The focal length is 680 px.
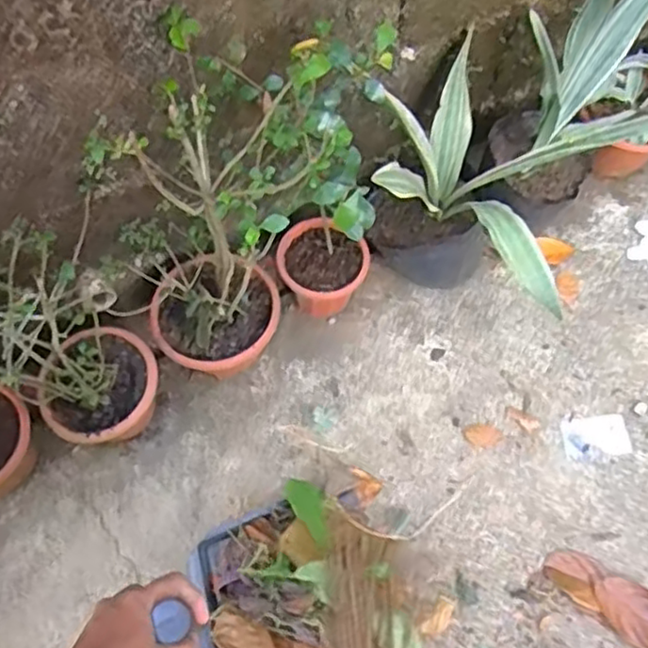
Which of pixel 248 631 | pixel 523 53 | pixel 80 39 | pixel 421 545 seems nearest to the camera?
pixel 80 39

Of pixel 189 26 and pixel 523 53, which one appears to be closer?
pixel 189 26

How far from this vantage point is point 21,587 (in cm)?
102.9

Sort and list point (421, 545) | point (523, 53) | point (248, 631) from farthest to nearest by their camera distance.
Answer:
1. point (523, 53)
2. point (421, 545)
3. point (248, 631)

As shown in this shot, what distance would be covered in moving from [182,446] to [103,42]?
24.77 inches

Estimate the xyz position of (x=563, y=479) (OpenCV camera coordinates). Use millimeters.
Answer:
(384, 250, 1083)

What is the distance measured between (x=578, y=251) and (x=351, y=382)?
49.4cm

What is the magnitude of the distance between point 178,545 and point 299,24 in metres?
0.781

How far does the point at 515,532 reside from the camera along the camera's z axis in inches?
41.40

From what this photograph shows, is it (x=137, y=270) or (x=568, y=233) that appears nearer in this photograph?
(x=137, y=270)

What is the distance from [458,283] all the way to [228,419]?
18.18 inches

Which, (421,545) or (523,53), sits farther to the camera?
(523,53)

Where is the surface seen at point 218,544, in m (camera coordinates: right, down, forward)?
(-0.159, 0.331, 1.013)

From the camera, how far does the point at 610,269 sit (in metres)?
1.237

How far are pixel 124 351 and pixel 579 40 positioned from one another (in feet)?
2.621

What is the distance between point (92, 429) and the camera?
1009mm

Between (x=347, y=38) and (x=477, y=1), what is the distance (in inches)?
8.86

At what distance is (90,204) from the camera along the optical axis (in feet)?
3.135

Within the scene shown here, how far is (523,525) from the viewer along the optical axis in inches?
41.55

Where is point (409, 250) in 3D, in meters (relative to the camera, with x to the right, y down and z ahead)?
(0.142, -0.123, 1.126)

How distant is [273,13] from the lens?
84.4 centimetres

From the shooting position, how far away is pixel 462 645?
98.5 cm

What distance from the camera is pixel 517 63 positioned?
3.928 ft
